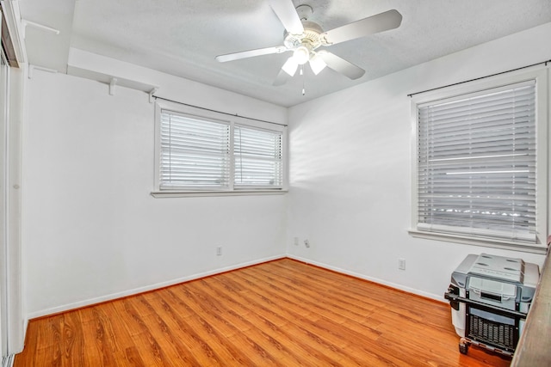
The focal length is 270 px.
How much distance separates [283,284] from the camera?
3268 millimetres

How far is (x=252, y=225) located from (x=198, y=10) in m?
2.80

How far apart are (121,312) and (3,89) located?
200 cm

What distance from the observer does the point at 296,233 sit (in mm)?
4336

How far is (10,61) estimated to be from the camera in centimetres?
176

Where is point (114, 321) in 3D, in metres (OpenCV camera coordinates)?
(-1.41, 1.21, 2.39)

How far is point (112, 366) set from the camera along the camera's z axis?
180cm

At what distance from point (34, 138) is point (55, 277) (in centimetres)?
128

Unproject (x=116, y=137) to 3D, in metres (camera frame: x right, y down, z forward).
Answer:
(-1.67, -0.49, 2.85)

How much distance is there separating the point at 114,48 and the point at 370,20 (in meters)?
2.31

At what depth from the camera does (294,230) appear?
4367mm

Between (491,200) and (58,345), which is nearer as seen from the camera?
(58,345)

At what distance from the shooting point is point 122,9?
203cm

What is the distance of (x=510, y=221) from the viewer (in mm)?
2398

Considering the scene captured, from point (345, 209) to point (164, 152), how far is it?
240 cm

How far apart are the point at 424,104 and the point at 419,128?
256 millimetres

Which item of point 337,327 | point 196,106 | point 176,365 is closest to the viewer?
point 176,365

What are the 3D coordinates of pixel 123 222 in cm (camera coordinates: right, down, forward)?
(-162, 41, 289)

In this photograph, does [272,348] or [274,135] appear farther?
[274,135]

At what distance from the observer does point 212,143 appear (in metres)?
3.62

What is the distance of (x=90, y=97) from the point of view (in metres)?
2.70

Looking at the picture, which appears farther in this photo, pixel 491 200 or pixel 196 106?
pixel 196 106

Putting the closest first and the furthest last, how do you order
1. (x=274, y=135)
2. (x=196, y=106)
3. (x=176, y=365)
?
1. (x=176, y=365)
2. (x=196, y=106)
3. (x=274, y=135)
